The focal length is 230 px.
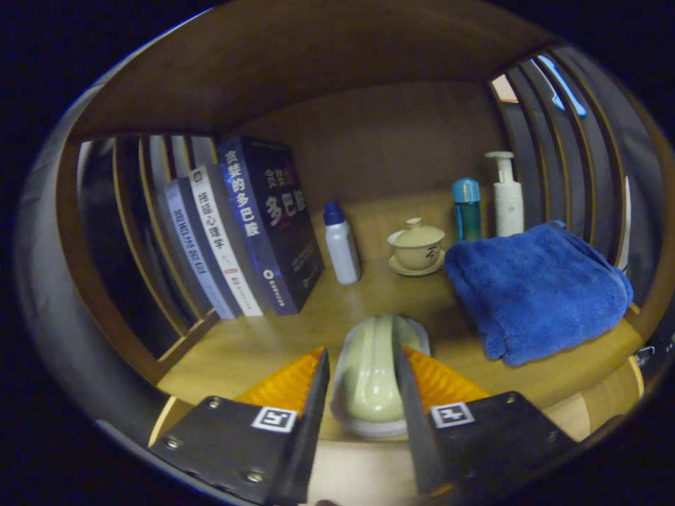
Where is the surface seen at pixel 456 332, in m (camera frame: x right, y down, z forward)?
(0.116, 0.090, 0.195)

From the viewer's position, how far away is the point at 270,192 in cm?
29.9

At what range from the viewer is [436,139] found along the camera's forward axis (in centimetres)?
33.6

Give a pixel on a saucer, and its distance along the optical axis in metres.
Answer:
[406, 272], 0.325 metres

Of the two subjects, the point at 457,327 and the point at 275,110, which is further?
the point at 275,110

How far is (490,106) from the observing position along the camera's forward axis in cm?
27.5

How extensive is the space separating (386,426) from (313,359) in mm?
67

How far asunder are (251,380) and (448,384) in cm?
19.9

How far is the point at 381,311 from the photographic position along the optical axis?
0.887ft

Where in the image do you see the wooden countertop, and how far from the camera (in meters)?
(258, 346), 0.254 meters

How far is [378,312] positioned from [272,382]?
197 mm

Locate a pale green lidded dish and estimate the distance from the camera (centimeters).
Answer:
[372, 378], 11.6 centimeters

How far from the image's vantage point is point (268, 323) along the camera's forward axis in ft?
0.99

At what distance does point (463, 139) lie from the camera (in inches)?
12.74

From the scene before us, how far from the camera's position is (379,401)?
0.10 metres

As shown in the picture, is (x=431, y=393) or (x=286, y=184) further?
(x=286, y=184)

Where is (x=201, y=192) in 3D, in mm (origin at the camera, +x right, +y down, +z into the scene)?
(-185, -94, 267)

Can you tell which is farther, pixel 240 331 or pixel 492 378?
pixel 240 331

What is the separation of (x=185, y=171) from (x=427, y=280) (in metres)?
0.44

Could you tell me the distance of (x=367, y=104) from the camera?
0.33 meters
